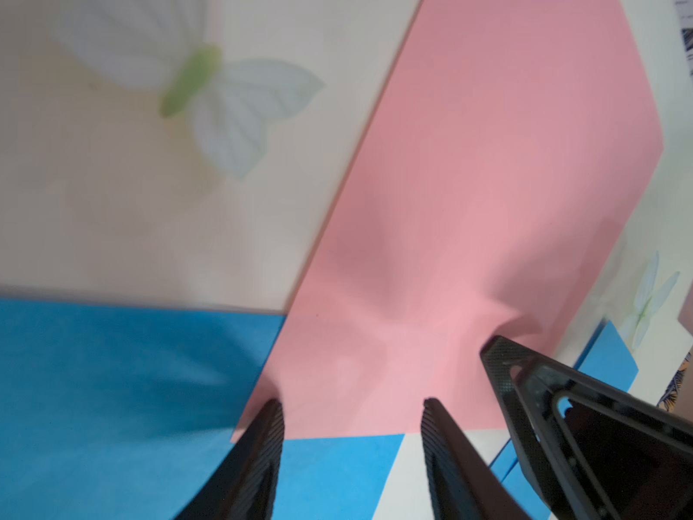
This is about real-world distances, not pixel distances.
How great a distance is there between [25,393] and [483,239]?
139 millimetres

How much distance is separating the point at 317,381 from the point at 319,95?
85 millimetres

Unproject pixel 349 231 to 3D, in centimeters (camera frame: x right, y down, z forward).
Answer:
(0.1, -0.8, 8.9)

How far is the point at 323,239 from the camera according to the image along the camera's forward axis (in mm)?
86

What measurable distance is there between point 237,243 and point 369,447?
0.109 meters

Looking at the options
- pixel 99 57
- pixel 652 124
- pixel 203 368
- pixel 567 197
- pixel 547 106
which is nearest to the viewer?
pixel 99 57

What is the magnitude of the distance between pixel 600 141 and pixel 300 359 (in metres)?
0.165

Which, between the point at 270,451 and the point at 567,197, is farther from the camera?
the point at 567,197

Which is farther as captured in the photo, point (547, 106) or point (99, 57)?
point (547, 106)

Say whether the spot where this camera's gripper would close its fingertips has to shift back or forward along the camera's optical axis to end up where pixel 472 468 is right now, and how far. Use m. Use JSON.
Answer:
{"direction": "back", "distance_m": 0.030}

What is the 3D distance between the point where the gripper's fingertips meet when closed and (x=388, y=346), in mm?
28

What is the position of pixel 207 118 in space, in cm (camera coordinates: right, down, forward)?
(-3.0, -2.9, 6.3)

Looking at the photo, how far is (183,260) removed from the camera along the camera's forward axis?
71mm

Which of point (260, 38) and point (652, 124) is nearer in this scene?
point (260, 38)

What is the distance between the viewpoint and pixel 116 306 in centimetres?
6.8

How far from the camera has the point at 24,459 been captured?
7.1cm

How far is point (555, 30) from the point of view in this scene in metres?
0.099

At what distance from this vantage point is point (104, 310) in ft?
0.220

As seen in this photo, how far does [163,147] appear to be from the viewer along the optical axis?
2.43 inches

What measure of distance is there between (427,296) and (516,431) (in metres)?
0.090

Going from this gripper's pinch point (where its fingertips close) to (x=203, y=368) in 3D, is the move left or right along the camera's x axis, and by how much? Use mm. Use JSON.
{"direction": "left", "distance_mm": 43}

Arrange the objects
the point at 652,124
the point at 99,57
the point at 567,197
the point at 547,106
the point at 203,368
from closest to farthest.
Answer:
the point at 99,57 → the point at 203,368 → the point at 547,106 → the point at 567,197 → the point at 652,124

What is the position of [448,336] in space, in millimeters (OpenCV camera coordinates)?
(46, 32, 131)

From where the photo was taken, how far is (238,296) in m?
0.080

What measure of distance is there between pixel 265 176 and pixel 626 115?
182mm

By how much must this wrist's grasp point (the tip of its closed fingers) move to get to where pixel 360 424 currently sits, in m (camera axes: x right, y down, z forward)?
(0.003, 0.017, 0.028)

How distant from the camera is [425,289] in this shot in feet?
0.368
